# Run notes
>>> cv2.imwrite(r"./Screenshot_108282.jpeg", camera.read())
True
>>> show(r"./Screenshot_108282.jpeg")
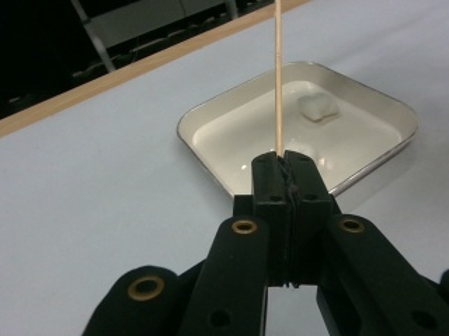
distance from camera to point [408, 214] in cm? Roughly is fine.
Around 18 cm
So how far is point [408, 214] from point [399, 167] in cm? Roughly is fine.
Around 4 cm
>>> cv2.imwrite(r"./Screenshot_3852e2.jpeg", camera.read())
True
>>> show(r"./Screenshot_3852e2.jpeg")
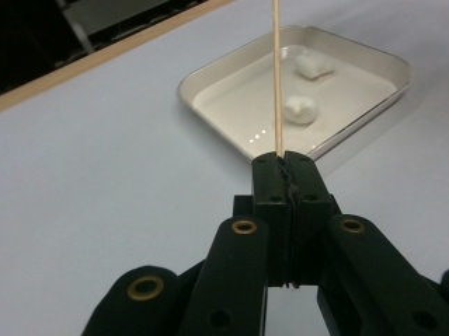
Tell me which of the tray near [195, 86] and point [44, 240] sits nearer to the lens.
Point [44, 240]
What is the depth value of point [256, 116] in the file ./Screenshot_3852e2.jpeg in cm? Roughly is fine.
Around 25 cm
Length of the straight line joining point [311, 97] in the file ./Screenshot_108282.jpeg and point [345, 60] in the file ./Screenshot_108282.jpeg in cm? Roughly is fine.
Around 10 cm
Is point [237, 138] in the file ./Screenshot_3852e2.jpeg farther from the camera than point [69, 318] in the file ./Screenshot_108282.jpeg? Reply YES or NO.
YES
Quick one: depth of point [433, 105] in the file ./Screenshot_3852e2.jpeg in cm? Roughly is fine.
Around 21 cm
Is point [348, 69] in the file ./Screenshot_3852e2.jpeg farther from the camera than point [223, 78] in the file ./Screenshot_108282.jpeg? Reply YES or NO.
NO
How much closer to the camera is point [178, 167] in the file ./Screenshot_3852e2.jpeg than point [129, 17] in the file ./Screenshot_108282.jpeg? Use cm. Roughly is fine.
135 cm
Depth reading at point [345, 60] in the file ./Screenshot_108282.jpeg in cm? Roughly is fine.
Around 31 cm
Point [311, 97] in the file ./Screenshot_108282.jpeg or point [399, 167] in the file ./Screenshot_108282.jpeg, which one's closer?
Point [399, 167] in the file ./Screenshot_108282.jpeg
